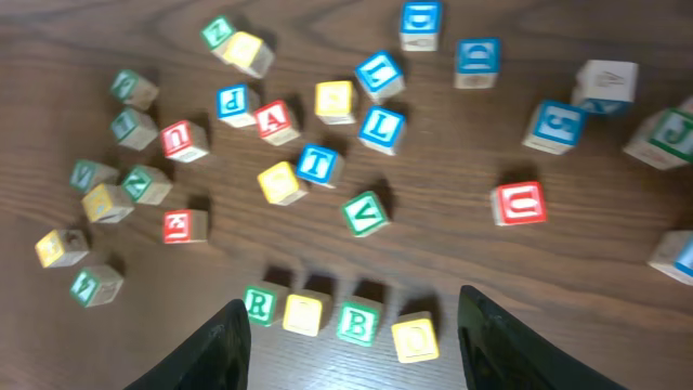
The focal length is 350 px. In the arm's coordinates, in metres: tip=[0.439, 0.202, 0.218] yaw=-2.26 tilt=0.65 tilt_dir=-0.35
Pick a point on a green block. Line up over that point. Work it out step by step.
Green block: pixel (360, 315)
Spot straight below the gripper: (406, 279)
Gap right in the picture ≈ -0.035 m
Gap up in the picture ≈ -0.029 m
Picture right, in the arm's axes = (cos(yaw), sin(yaw)) = (cos(-2.26), sin(-2.26)) = (-0.636, -0.772)
Picture up, in the arm's axes = (-sin(yaw), cos(yaw)) = (0.772, -0.636)
Move = gap right × picture right + gap up × picture up = -0.035 × (-0.636, -0.772) + (-0.029) × (0.772, -0.636) = (0.000, 0.045) m
New position = tip + move = (0.439, 0.202) + (0.000, 0.045) = (0.439, 0.247) m
Distance to move = √(0.000² + 0.045²) = 0.045 m
Already lined up (within 0.02 m)? 0.045 ≥ 0.02, so no
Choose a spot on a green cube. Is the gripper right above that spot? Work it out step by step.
Green cube: pixel (362, 210)
Spot straight below the gripper: (406, 279)
Gap right in the picture ≈ -0.032 m
Gap up in the picture ≈ 0.056 m
Picture right, in the arm's axes = (cos(yaw), sin(yaw)) = (cos(-2.26), sin(-2.26)) = (-0.636, -0.772)
Picture up, in the arm's axes = (-sin(yaw), cos(yaw)) = (0.772, -0.636)
Move = gap right × picture right + gap up × picture up = -0.032 × (-0.636, -0.772) + 0.056 × (0.772, -0.636) = (0.064, -0.011) m
New position = tip + move = (0.439, 0.202) + (0.064, -0.011) = (0.503, 0.191) m
Distance to move = √(0.064² + (-0.011)²) = 0.065 m
Lined up (within 0.02 m)? 0.065 ≥ 0.02, so no
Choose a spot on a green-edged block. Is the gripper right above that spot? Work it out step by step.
Green-edged block: pixel (672, 134)
Spot straight below the gripper: (406, 279)
Gap right in the picture ≈ 0.191 m
Gap up in the picture ≈ 0.103 m
Picture right, in the arm's axes = (cos(yaw), sin(yaw)) = (cos(-2.26), sin(-2.26)) = (-0.636, -0.772)
Picture up, in the arm's axes = (-sin(yaw), cos(yaw)) = (0.772, -0.636)
Move = gap right × picture right + gap up × picture up = 0.191 × (-0.636, -0.772) + 0.103 × (0.772, -0.636) = (-0.042, -0.213) m
New position = tip + move = (0.439, 0.202) + (-0.042, -0.213) = (0.397, -0.011) m
Distance to move = √((-0.042)² + (-0.213)²) = 0.217 m
Lined up (within 0.02 m)? 0.217 ≥ 0.02, so no
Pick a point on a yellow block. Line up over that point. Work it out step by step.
Yellow block: pixel (301, 314)
Spot straight below the gripper: (406, 279)
Gap right in the picture ≈ -0.085 m
Gap up in the picture ≈ -0.030 m
Picture right, in the arm's axes = (cos(yaw), sin(yaw)) = (cos(-2.26), sin(-2.26)) = (-0.636, -0.772)
Picture up, in the arm's axes = (-sin(yaw), cos(yaw)) = (0.772, -0.636)
Move = gap right × picture right + gap up × picture up = -0.085 × (-0.636, -0.772) + (-0.030) × (0.772, -0.636) = (0.031, 0.085) m
New position = tip + move = (0.439, 0.202) + (0.031, 0.085) = (0.470, 0.287) m
Distance to move = √(0.031² + 0.085²) = 0.090 m
Already lined up (within 0.02 m)? 0.090 ≥ 0.02, so no
